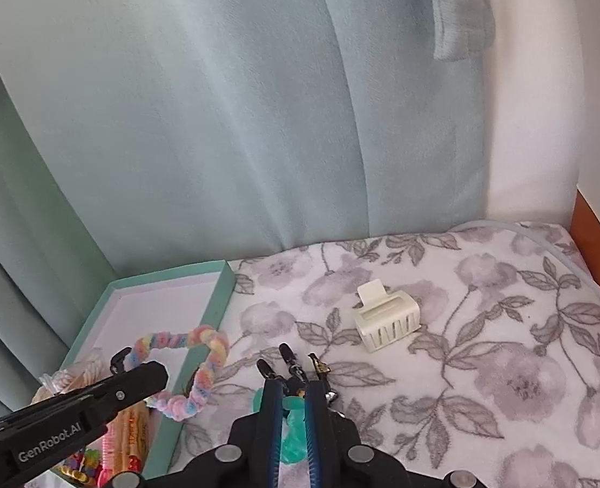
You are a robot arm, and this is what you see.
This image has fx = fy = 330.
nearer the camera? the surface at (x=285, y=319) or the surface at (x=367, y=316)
surface at (x=367, y=316)
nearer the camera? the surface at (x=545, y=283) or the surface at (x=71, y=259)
surface at (x=545, y=283)
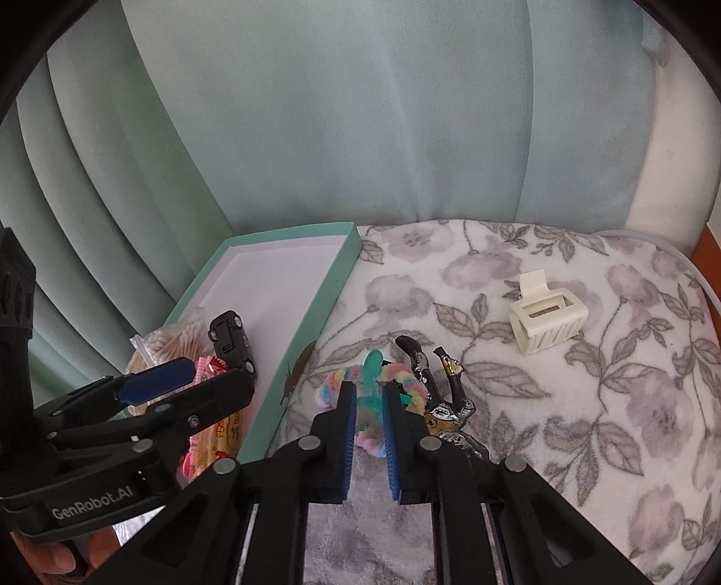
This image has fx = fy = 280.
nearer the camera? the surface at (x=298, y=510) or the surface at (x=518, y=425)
surface at (x=298, y=510)
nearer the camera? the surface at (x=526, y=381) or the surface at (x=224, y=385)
surface at (x=224, y=385)
